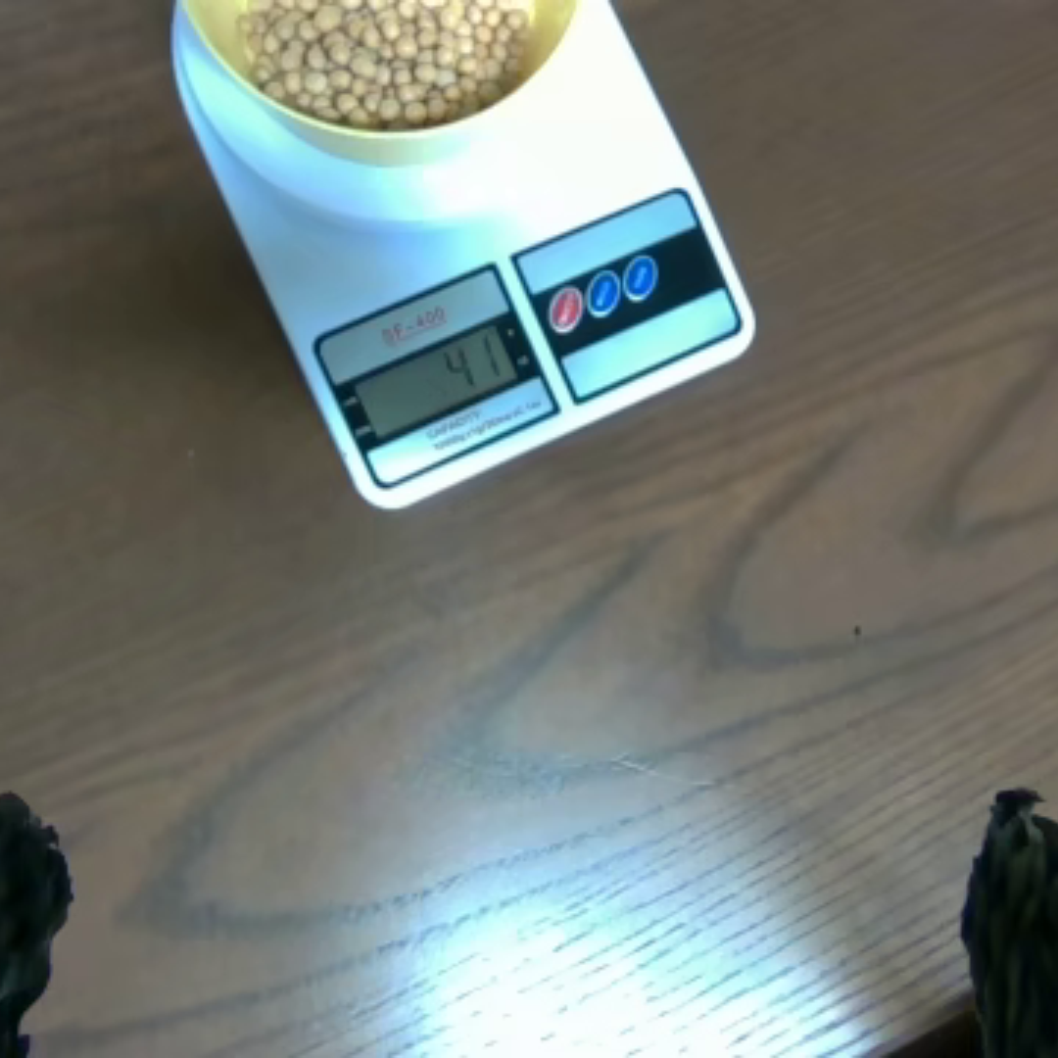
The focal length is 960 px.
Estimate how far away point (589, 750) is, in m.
0.332
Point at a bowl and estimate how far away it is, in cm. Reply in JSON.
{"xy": [362, 145], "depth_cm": 26.8}
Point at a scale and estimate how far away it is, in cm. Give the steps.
Location: (501, 280)
Edge pixels: (260, 272), (654, 94)
Apparent size = sqrt((654 - 260)^2 + (272 - 94)^2) = 432 px
Real size: about 15.0 cm
Distance from the camera = focal length * real size / apparent size = 960 * 15.0 / 432 = 33.3 cm
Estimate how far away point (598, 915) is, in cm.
32.6
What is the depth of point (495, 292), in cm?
32.3
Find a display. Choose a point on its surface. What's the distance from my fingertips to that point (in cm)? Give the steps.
Where the fingertips would meet: pixel (515, 868), depth: about 9.5 cm
Display: pixel (454, 371), depth: about 32.3 cm
Ahead = object depth - fingertip depth = 32.3 - 9.5 = 22.8 cm
Right of the fingertips: about -2.3 cm
Down from the fingertips: about -8.7 cm
Straight-line distance = sqrt(ahead^2 + right^2 + down^2) = sqrt(22.8^2 + (-2.3)^2 + (-8.7)^2) = 24.5 cm
